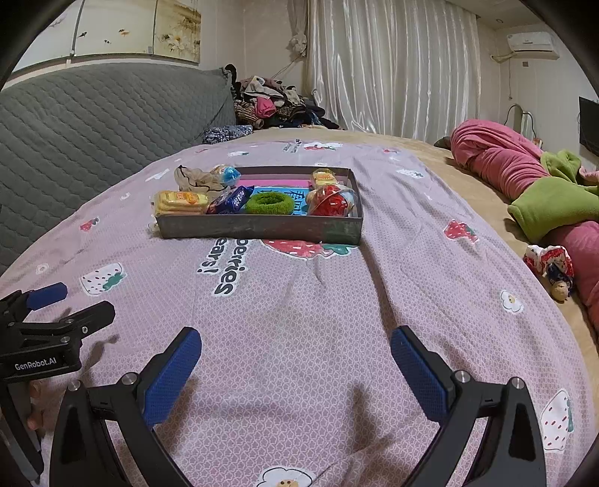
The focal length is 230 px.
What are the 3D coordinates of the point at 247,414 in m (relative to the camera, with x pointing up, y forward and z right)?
(-0.089, 0.111, -0.029)

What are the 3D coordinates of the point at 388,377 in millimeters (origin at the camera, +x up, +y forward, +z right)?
(-78, 133, 61)

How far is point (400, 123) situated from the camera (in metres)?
2.060

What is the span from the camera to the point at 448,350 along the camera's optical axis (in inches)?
5.28

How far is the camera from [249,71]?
195.2cm

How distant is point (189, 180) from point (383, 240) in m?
0.325

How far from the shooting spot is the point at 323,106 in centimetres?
206.1

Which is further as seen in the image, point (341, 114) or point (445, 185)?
point (341, 114)

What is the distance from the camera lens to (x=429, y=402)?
0.213 ft

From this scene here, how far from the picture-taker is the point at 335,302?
190 mm

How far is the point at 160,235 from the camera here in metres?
0.312

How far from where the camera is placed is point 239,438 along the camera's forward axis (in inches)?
3.87

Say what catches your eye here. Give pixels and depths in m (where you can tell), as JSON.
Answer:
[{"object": "green hair tie", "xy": [270, 204]}, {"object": "tray", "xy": [261, 226], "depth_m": 0.286}]

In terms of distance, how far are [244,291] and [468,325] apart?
20.3cm

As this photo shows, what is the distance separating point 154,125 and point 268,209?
0.928m

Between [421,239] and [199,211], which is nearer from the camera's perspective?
[421,239]

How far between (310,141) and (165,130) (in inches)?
27.28

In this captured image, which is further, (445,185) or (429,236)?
(445,185)
